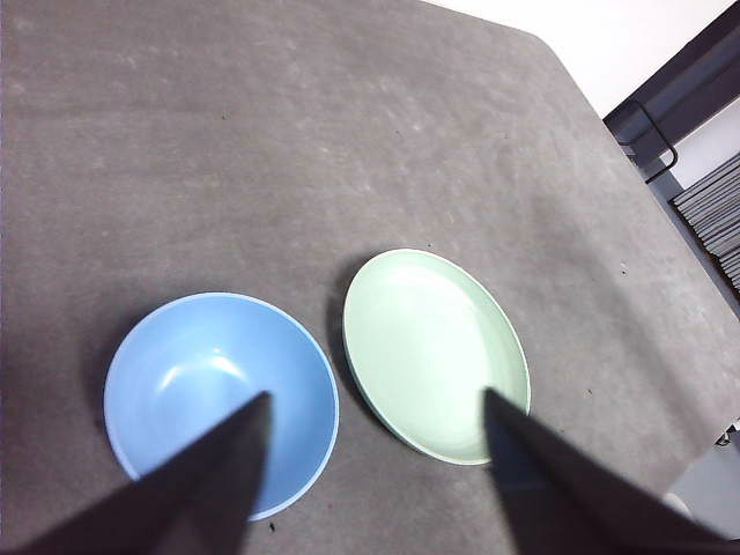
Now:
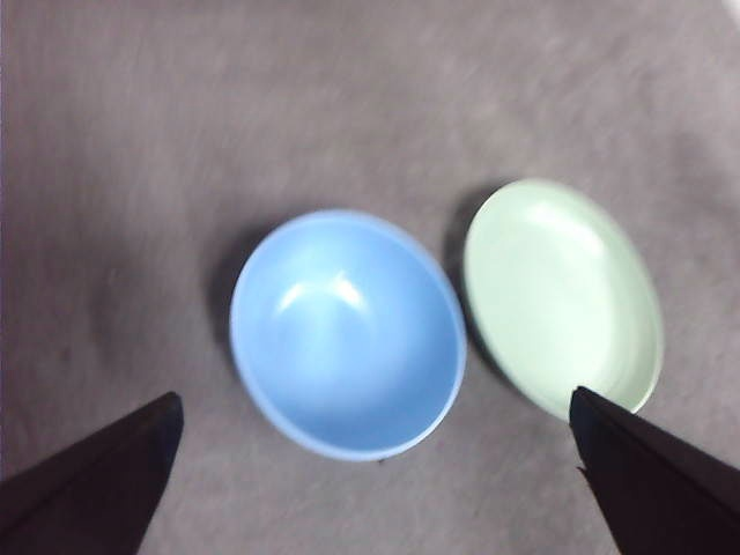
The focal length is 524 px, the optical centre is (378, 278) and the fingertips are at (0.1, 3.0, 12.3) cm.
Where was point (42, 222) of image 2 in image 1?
out of view
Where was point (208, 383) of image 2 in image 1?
[90, 469]
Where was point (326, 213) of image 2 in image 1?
[204, 293]
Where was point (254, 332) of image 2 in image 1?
[133, 415]
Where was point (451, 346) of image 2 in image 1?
[328, 405]
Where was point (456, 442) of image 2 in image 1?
[346, 501]
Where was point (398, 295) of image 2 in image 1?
[277, 363]
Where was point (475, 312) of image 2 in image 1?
[356, 373]
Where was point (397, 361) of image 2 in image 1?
[277, 426]
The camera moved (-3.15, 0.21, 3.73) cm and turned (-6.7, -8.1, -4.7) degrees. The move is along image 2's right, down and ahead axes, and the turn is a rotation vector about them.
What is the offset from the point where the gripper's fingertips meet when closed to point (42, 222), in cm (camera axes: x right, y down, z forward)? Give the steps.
Match in image 1: out of view, so can't triangulate
Depth by eye ≈ 28.2 cm
Right of the camera = (x - centre x) × depth / focal length = (42 - 378) × 28.2 / 524 = -18.1 cm
Down from the camera = (y - centre y) × depth / focal length = (222 - 278) × 28.2 / 524 = -3.0 cm
From the fingertips = (right, down, depth) - fingertips = (-18.1, -3.0, 28.2) - (0.1, 3.0, 12.3) = (-18.2, -6.0, 15.9) cm
Between the fingers? no
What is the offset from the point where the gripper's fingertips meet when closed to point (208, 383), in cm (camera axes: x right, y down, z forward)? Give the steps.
Match in image 1: (90, 469)
Lens distortion: small
With the camera's turn undone = (90, 469) rotated by (6.7, 8.1, 4.7) degrees = (177, 374)
Parallax in x = 177 - 208 = -31 px
Pixels from centre = 177 - 378 = -201 px
Depth = (focal length × move right - pixels from centre × move ahead) / parallax = (524 × (-3.15) - (-201) × 3.73) / (-31) = (-1650.6 - (-749.73)) / (-31) = -900.87 / (-31) = 29.1 cm
Right of the camera = (x - centre x) × depth / focal length = (208 - 378) × 29.1 / 524 = -9.4 cm
Down from the camera = (y - centre y) × depth / focal length = (383 - 278) × 29.1 / 524 = 5.8 cm
From the fingertips = (right, down, depth) - fingertips = (-9.4, 5.8, 29.1) - (0.1, 3.0, 12.3) = (-9.5, 2.8, 16.8) cm
Between the fingers? no
